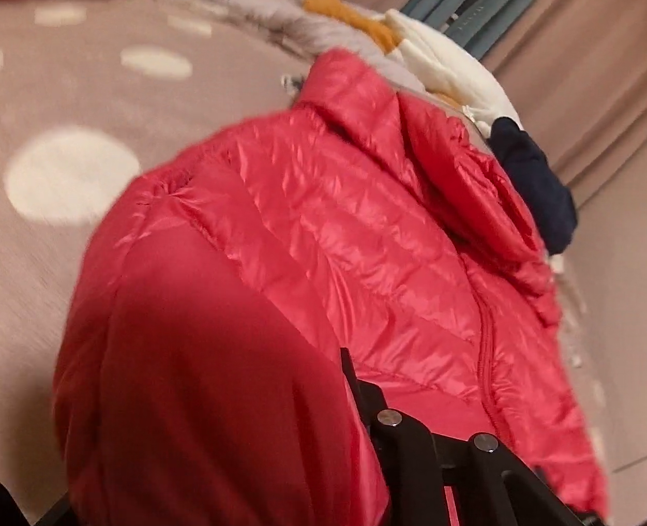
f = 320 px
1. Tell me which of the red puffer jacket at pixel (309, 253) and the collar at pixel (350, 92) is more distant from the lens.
The collar
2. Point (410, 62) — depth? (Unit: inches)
24.1 inches
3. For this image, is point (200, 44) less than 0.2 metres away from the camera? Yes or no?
No
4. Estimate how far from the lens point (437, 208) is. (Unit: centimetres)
26.5 centimetres
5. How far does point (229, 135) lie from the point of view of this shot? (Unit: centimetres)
16.0 centimetres
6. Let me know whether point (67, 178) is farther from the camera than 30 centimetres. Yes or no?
No
